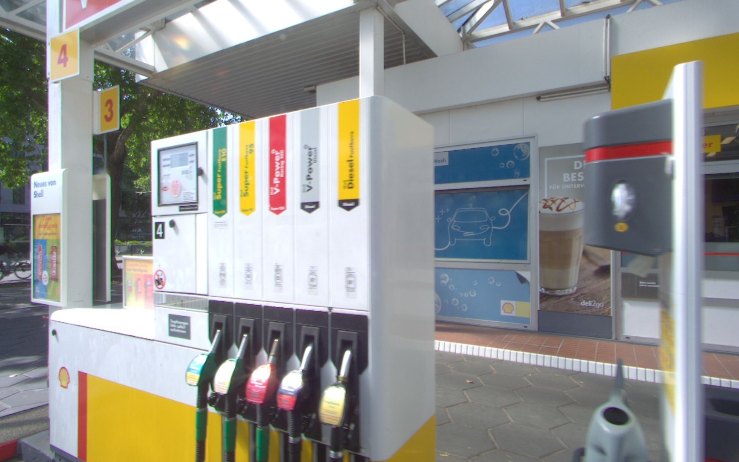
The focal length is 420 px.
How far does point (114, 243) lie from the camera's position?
2945 millimetres

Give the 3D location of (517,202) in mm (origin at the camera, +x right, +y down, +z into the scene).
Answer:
(2266, -424, 6470)

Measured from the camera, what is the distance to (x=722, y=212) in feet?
3.78

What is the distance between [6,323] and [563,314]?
383 inches

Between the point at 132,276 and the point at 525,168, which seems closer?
the point at 132,276

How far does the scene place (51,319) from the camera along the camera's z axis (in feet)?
26.0

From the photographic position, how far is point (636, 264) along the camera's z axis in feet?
18.4

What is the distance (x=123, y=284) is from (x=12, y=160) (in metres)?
23.9

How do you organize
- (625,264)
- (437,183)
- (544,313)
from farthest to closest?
(544,313), (625,264), (437,183)

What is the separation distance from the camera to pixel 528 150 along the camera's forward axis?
630 centimetres

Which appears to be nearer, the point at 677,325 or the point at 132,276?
the point at 132,276

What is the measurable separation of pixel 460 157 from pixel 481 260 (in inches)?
64.8

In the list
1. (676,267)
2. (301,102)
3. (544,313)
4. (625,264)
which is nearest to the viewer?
(301,102)

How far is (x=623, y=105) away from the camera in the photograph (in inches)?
46.3

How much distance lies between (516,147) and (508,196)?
727 millimetres

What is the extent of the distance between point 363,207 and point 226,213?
1.81ft

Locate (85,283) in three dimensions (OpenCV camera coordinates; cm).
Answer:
(-202, 36, 293)

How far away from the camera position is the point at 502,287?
6.45 m

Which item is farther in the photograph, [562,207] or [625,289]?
[562,207]

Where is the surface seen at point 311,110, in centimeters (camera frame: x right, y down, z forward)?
(-19, -38, 137)

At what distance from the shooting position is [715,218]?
115 cm

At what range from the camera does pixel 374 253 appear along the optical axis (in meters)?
1.67

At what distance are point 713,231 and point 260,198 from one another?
4.52 feet
